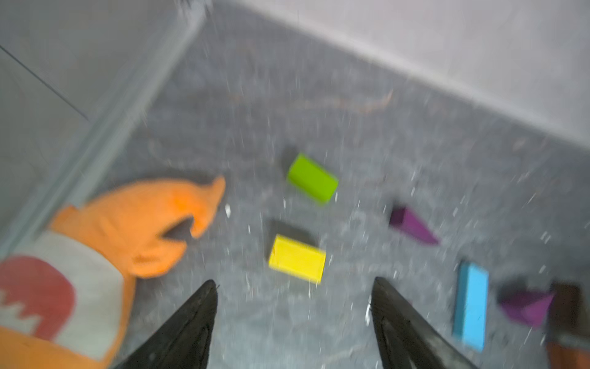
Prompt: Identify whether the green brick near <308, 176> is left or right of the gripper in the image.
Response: right

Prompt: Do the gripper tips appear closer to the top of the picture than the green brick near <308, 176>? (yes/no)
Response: no

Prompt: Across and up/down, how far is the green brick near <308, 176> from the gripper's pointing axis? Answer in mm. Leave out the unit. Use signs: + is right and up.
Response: (17, -25)

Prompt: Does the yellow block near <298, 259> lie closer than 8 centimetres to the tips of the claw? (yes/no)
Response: no

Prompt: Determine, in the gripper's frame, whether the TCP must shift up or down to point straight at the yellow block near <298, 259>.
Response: down

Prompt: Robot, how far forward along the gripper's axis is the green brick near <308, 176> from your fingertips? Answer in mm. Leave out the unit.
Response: 163

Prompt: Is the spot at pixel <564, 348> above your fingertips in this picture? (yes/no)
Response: no

